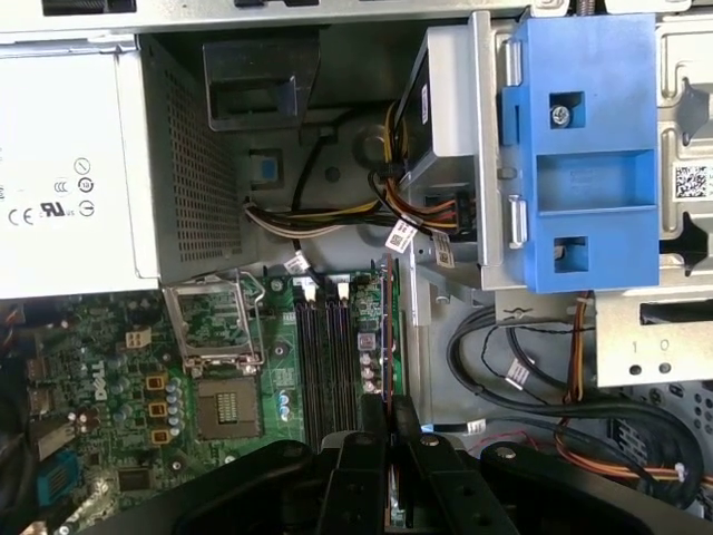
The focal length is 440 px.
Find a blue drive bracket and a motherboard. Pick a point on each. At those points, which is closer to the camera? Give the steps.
Blue drive bracket: pixel (580, 112), depth ≈ 13.2 cm
Motherboard: pixel (132, 422), depth ≈ 29.4 cm
Compare the depths: 13.2 < 29.4
Answer: blue drive bracket
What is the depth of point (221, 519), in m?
0.086
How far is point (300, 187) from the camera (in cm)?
29.0
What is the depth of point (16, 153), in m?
0.140
